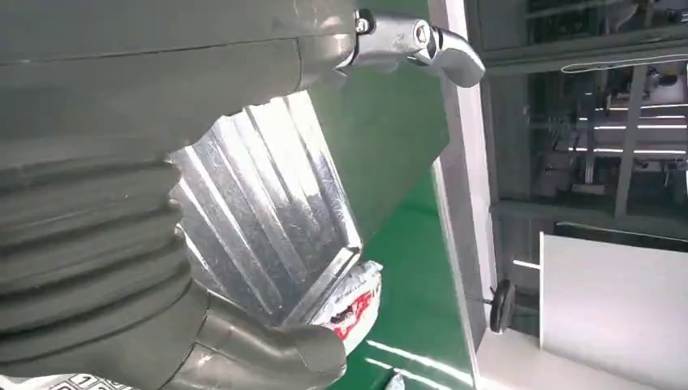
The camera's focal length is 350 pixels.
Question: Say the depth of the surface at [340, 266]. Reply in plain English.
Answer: 381 mm from the camera.

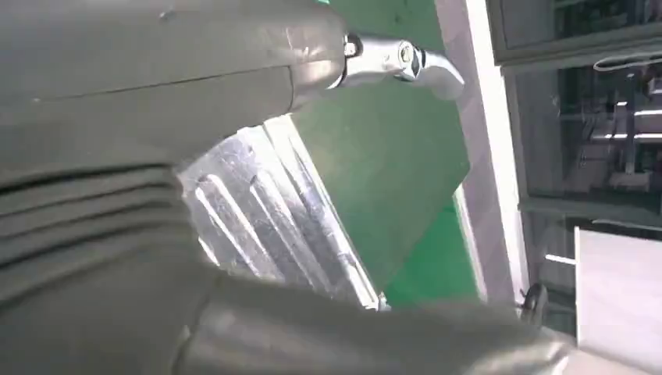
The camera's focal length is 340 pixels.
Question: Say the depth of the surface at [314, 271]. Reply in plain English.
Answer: 350 mm from the camera.

